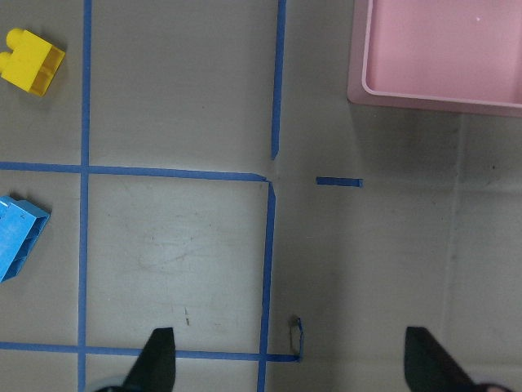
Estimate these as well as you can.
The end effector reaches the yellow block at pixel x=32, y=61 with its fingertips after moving 11.1 inches to the left, 7.2 inches up and 11.7 inches forward.
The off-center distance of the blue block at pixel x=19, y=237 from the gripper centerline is 12.1 inches to the left.
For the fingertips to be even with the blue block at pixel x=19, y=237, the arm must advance 11.3 inches.
